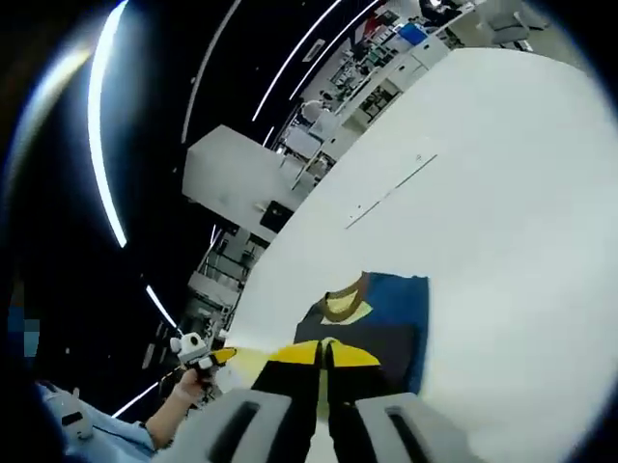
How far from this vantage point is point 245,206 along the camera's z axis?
9.791 feet

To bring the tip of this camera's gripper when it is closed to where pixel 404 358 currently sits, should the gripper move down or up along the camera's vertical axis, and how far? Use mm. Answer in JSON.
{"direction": "down", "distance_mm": 69}

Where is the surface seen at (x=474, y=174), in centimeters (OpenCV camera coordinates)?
(22.3, -10.7, 21.9)

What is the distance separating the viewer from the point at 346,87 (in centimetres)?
428.8

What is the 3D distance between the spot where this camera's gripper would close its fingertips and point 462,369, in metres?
0.14

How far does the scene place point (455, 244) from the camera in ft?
0.70

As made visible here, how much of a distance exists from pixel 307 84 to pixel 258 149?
12.630ft

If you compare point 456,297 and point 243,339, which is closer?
point 456,297

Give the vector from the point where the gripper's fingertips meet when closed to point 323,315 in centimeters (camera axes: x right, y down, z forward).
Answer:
(-0.5, 8.2, 26.8)

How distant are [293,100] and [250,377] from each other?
6588 millimetres

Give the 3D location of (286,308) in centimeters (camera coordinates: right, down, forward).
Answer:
(-10.9, 19.0, 61.4)

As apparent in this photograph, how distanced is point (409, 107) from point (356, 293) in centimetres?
64.5

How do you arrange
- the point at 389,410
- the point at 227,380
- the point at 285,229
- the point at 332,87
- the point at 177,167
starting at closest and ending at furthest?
the point at 389,410
the point at 227,380
the point at 285,229
the point at 177,167
the point at 332,87

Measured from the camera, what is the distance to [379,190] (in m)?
0.46

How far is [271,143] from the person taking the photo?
17.388ft

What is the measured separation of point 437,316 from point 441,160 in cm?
27.4

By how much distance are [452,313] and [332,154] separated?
7.642 ft

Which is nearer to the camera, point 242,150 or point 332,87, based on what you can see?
point 242,150

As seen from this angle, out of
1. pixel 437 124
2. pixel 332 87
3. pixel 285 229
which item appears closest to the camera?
pixel 437 124

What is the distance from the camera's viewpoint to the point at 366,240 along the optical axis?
40.9cm

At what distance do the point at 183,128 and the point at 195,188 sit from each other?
3.558 feet

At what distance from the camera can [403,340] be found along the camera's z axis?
20.8 centimetres

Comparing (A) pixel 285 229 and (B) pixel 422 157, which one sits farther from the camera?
(A) pixel 285 229

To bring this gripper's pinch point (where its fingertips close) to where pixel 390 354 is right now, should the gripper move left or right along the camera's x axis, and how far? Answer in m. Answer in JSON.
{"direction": "right", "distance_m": 0.072}

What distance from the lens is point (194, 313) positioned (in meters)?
5.03

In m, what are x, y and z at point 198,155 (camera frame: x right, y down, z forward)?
(-1.821, -1.371, 2.402)

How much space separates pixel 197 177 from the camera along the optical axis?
2.71m
